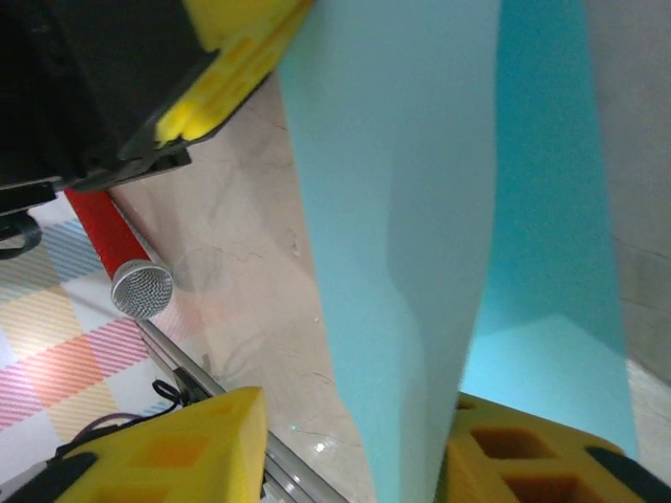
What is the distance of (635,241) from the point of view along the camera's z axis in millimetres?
79

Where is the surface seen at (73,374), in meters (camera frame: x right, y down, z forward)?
(-0.403, 0.191, 0.640)

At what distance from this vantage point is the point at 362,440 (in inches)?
7.87

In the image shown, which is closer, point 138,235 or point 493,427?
point 493,427

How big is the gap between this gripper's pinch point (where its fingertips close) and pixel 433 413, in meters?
0.025

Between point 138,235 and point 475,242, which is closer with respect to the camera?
point 475,242

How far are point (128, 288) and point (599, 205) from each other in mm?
346

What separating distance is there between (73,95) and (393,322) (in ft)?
0.391

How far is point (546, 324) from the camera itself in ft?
0.329

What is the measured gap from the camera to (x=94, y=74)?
99 millimetres

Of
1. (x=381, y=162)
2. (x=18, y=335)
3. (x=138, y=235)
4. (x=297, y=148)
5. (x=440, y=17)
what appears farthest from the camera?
(x=18, y=335)

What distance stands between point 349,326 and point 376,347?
0.050ft

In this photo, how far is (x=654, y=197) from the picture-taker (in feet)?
0.244

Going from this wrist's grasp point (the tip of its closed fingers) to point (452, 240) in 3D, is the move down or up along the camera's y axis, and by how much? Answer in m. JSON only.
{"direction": "up", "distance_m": 0.039}

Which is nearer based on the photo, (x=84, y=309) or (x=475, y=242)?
(x=475, y=242)

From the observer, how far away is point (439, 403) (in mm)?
78

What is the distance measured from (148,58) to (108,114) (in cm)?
1.7

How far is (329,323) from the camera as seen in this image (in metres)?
0.181

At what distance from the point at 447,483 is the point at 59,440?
0.768m

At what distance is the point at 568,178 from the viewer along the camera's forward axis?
8.5cm

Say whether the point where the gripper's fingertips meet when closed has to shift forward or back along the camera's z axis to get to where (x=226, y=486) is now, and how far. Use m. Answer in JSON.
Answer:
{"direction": "back", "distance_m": 0.027}

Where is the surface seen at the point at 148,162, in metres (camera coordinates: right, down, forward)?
(-0.055, -0.027, 0.124)

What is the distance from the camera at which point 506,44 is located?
8.4 cm

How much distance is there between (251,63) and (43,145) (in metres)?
0.061

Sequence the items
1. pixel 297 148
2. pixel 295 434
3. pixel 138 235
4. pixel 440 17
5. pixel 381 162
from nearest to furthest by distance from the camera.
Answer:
pixel 440 17, pixel 381 162, pixel 297 148, pixel 295 434, pixel 138 235

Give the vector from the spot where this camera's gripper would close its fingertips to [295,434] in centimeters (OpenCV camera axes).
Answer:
(-2.5, 8.5, 17.9)

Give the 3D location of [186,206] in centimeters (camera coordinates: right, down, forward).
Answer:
(-9.7, -3.1, 27.6)
